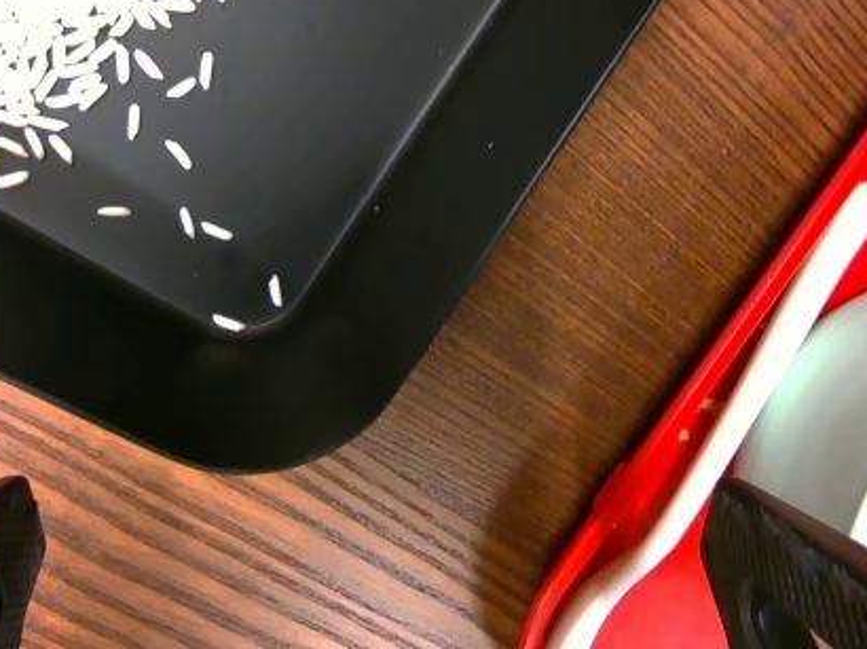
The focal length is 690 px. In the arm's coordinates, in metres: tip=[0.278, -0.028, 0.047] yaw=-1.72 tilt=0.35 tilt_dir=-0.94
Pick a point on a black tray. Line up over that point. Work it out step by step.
Black tray: at (242, 404)
Where the gripper would land: (347, 459)
Offset right in the image ≈ -0.016 m
Offset up in the image ≈ 0.003 m
Image right, in the arm's axes = (cos(yaw), sin(yaw)) = (cos(-1.72), sin(-1.72)) = (-0.149, -0.989)
Image up, in the arm's axes = (-sin(yaw), cos(yaw)) = (0.989, -0.149)
Move = offset right × image right + offset up × image up = -0.016 × (-0.149, -0.989) + 0.003 × (0.989, -0.149) = (0.005, 0.015) m
New position = tip + move = (0.278, -0.028) + (0.005, 0.015) = (0.283, -0.013) m
Length of the move = √(0.005² + 0.015²) = 0.016 m
Lined up before the move (within 0.02 m)? 0.016 < 0.02, so yes
